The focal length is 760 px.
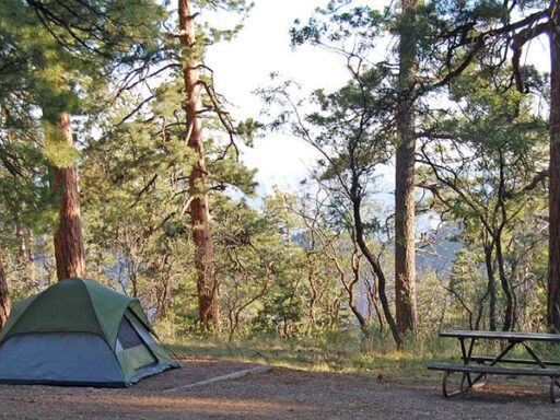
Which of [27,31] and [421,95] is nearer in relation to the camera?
[27,31]

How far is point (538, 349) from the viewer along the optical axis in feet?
36.3

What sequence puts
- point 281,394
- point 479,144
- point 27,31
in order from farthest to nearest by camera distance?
1. point 479,144
2. point 27,31
3. point 281,394

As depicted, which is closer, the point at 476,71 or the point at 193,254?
the point at 476,71

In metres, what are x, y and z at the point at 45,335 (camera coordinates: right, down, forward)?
(-2.88, 1.54, 9.33)

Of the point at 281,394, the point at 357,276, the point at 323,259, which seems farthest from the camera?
the point at 323,259

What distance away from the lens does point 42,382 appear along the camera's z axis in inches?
349

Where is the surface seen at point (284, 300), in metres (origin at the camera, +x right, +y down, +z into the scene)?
(0.20, 3.59, 30.07)

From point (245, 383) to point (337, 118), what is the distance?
5.28 m

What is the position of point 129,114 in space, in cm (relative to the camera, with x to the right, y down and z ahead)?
(-387, -246, 1951)

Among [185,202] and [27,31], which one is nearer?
[27,31]

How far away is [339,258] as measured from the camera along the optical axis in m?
23.4

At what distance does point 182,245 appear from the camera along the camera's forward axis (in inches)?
834

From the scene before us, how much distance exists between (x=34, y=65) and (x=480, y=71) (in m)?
7.14

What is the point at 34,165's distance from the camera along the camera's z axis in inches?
489

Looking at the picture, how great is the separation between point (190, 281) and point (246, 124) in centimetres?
1061

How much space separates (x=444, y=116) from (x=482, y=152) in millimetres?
918

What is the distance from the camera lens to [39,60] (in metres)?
10.1

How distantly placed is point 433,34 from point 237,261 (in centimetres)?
1206

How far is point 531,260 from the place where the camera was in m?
27.8

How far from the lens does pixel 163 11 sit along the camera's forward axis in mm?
9785

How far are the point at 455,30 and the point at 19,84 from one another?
6.46 meters

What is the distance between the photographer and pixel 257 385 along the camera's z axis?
8.95 m
